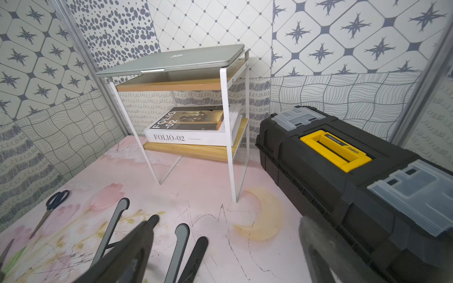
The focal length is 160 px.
The gripper needs to line up with the black toolbox @ 404,254; what side-to-side move does that take (centimeters)? Roughly is fine. Leave out the unit. Positive means right. -> 23
How far in front of the end effector tip, along its axis, is the lid @ 299,116 (centimeters)? Roughly is fine. Leave out the unit. -> 38
Would moving the gripper 15cm in its pointing direction leave it still before the black toolbox @ 404,254? Yes or no? -> No.
Please tell me how far I should go up or down in the end effector's frame to center on the black toolbox @ 404,254. Use centimeters. Roughly is fine. Leave out the unit. Positive means down. -> 13
How far left or right of the fingertips is the lid @ 299,116 (centimeters)? Roughly is fine. Leave out the unit. Positive means right. -> 22
